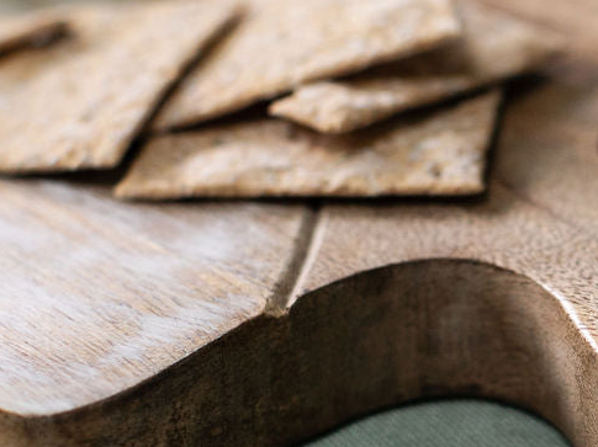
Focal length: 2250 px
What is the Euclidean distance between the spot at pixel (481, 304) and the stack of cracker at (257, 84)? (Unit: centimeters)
5.5
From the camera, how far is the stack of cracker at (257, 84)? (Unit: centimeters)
35.7
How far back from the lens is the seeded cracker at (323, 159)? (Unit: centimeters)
34.8
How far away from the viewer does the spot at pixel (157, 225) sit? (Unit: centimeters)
34.4
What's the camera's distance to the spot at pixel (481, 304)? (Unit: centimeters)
33.5
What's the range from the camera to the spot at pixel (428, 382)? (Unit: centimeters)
34.3
